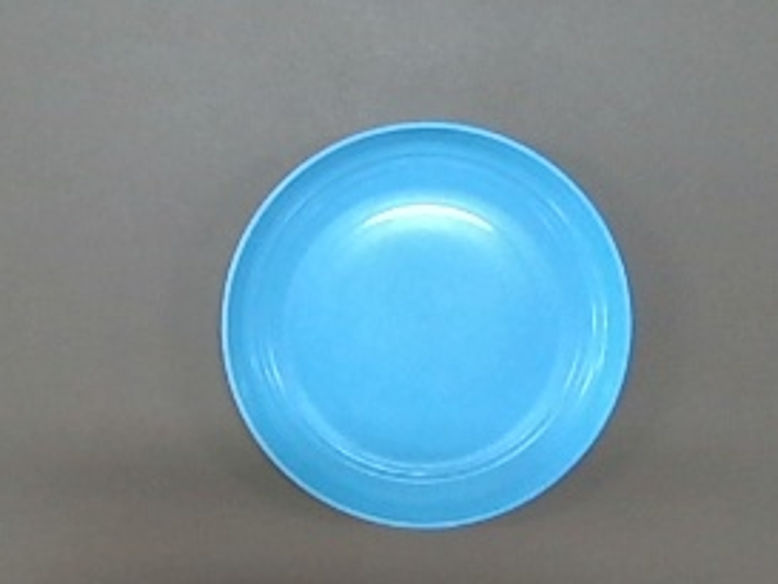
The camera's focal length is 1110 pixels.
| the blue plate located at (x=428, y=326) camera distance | 55.4 cm. |
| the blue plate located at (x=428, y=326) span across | 19.8 cm. |
